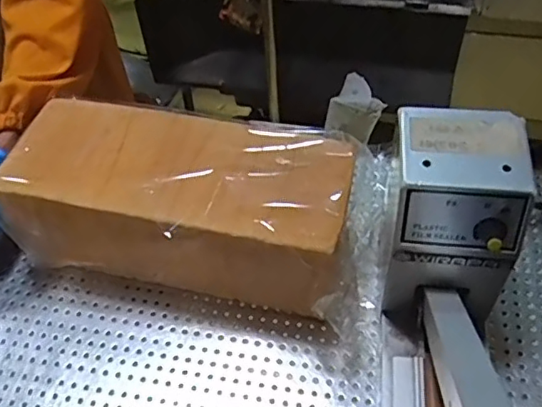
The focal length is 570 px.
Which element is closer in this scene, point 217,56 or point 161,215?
point 161,215

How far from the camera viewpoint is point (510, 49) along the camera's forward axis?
4.778ft

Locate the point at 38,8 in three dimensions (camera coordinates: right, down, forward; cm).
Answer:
(-26.3, -22.0, 64.8)

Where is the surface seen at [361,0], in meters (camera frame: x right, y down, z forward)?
(0.218, -0.491, 1.383)

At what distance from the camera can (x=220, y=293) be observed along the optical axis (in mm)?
593

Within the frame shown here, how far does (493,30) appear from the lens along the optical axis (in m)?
1.406

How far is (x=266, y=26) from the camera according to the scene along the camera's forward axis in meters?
1.381

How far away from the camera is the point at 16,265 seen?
0.653m

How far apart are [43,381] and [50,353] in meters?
0.030

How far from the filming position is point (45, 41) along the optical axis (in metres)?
0.649

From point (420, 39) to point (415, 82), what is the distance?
0.142 metres

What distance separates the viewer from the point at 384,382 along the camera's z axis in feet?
1.762

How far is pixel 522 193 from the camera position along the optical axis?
438mm

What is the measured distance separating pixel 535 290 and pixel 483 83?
1.137 m

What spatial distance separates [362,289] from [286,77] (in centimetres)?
110.0

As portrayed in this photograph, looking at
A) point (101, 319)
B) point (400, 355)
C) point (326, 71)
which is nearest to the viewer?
point (400, 355)

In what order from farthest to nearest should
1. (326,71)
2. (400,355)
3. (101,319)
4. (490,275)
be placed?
(326,71)
(101,319)
(400,355)
(490,275)

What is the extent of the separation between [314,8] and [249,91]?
33.8cm

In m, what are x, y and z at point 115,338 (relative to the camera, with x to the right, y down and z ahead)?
(-0.161, 0.140, 0.593)

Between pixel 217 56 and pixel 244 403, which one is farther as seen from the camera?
pixel 217 56

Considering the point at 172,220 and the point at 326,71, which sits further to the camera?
the point at 326,71

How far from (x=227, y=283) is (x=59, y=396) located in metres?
0.195

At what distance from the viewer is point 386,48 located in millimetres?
1575
